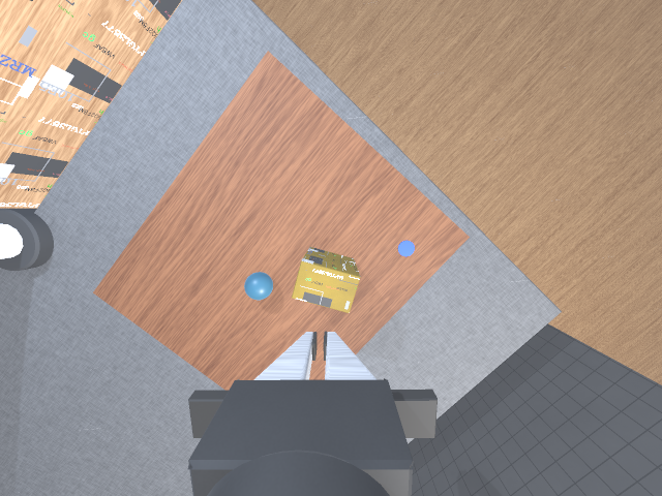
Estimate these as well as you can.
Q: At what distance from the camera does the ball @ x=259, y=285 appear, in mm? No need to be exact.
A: 328
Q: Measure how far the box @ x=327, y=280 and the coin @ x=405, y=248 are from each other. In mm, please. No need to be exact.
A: 149
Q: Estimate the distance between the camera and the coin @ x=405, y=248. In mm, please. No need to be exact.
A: 353
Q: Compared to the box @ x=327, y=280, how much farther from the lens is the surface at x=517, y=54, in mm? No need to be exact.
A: 740
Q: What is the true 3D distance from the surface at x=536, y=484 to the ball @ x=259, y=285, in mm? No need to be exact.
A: 512
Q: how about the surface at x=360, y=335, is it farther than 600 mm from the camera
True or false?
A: false
